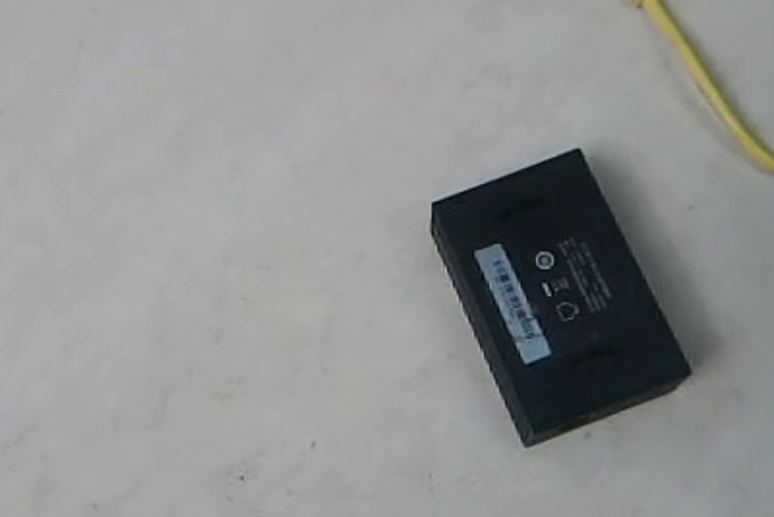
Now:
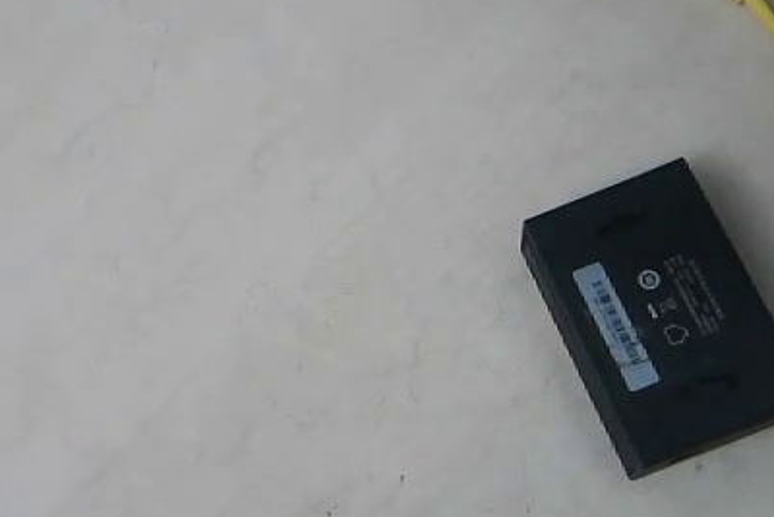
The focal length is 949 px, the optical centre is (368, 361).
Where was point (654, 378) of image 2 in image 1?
[547, 351]
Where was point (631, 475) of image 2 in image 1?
[525, 442]
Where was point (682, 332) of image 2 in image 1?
[572, 309]
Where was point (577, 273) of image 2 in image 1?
[479, 253]
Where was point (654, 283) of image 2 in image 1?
[549, 264]
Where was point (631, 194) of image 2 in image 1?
[530, 181]
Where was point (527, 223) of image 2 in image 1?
[435, 205]
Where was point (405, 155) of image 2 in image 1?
[322, 139]
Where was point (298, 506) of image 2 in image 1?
[213, 471]
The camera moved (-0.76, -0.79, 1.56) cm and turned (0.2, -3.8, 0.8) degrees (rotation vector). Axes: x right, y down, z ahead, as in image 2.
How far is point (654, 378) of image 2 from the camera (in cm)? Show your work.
Same point in image 1: (547, 351)
Lens distortion: small
With the camera's turn undone = (547, 351) rotated by (-0.2, 3.8, -0.8) degrees = (613, 351)
Shift in x = 613 - 654 = -41 px
Pixels from centre = 613 - 368 = 245 px
Depth = (focal length * move right - pixels from centre * move ahead) / shift = (949 * (-0.76) - 245 * 1.56) / (-41) = (-721.24 - 382.2) / (-41) = -1103.44 / (-41) = 26.9 cm
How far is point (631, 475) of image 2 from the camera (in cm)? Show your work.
Same point in image 1: (525, 442)
Lens distortion: small
With the camera's turn undone = (525, 442) rotated by (-0.2, 3.8, -0.8) degrees = (592, 444)
Shift in x = 592 - 631 = -39 px
Pixels from centre = 592 - 368 = 224 px
Depth = (focal length * move right - pixels from centre * move ahead) / shift = (949 * (-0.76) - 224 * 1.56) / (-39) = (-721.24 - 349.44) / (-39) = -1070.68 / (-39) = 27.5 cm
